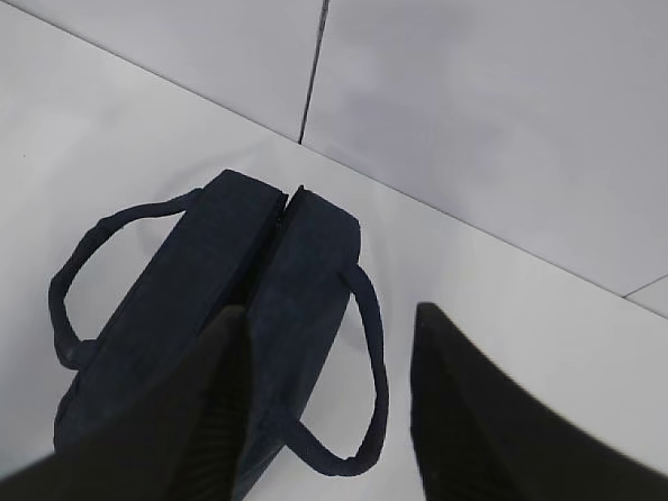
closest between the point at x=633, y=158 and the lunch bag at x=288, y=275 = lunch bag at x=288, y=275
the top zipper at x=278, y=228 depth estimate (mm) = 400
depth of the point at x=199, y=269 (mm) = 366
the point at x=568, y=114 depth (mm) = 424
